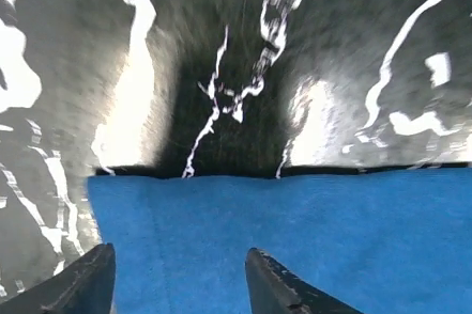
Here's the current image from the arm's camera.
the blue cloth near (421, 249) separation from fingertips:
106 mm
